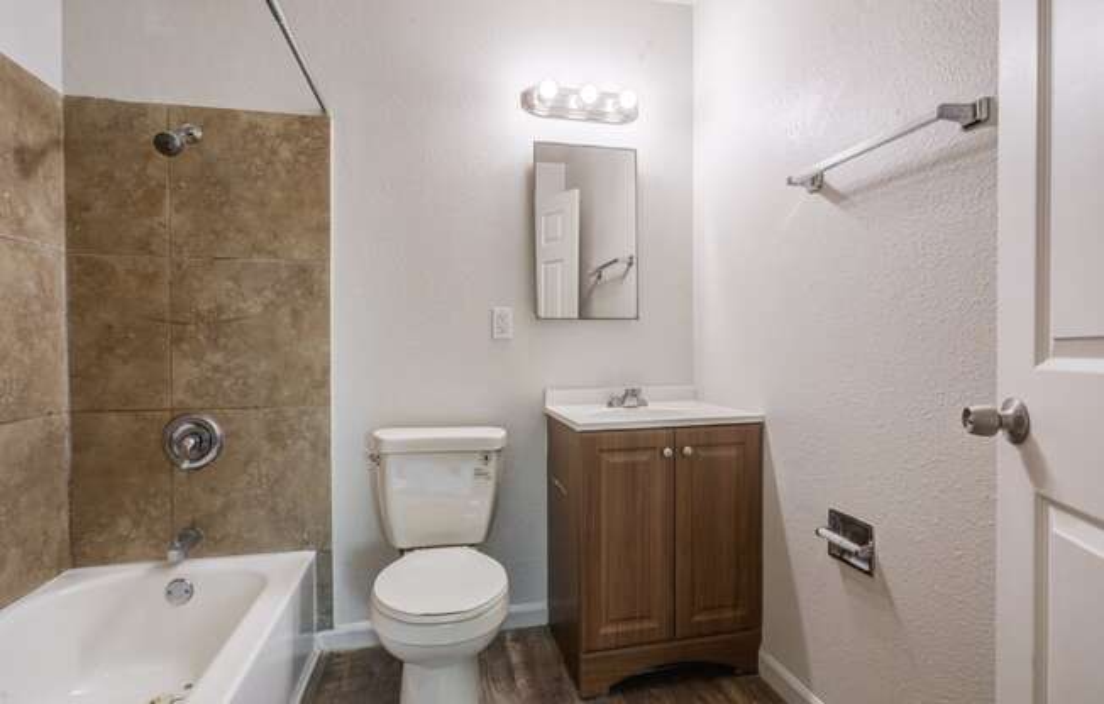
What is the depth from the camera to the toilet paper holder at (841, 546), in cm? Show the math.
Edge pixels: (815, 529), (875, 560)
Physical size across the line of sight ≈ 17.1 cm
Size in pixels = sqrt((875 - 815)^2 + (560 - 529)^2) = 68 px
Focal length ≈ 530 px
Distance from the camera = focal length * physical size / size in pixels = 530 * 17.1 / 68 = 133.3 cm
